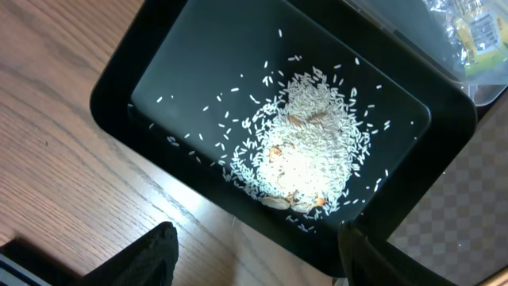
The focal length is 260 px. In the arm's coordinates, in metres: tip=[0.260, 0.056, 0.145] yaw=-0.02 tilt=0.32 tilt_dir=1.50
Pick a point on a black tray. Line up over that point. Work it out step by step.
Black tray: at (221, 42)
Where the gripper would land: (251, 156)
Error right in the image ≈ -0.029 m
Error up in the image ≈ 0.105 m
Image right, in the arm's axes = (cos(yaw), sin(yaw)) = (cos(-0.02), sin(-0.02)) = (1.000, -0.020)
Image up, in the arm's axes = (-sin(yaw), cos(yaw)) = (0.020, 1.000)
Move = error right * image right + error up * image up = -0.029 * (1.000, -0.020) + 0.105 * (0.020, 1.000) = (-0.027, 0.106) m
Goal = tip + move = (0.260, 0.056) + (-0.027, 0.106) = (0.233, 0.162) m
Distance to move = sqrt((-0.027)^2 + 0.106^2) = 0.109 m
Lined up before the move (within 0.02 m)? 0.109 >= 0.02, so no
